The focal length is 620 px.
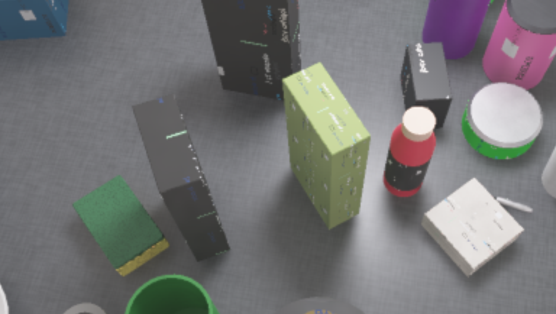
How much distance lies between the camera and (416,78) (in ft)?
2.206

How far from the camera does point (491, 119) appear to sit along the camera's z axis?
2.210 feet

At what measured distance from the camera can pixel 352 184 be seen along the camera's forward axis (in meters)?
0.589

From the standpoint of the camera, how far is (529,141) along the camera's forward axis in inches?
26.04

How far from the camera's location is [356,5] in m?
0.805

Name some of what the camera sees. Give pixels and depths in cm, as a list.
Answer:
- sponge (120, 225): 64.6 cm

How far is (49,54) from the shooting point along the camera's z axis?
2.601 ft

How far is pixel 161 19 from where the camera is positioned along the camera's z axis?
0.810 m
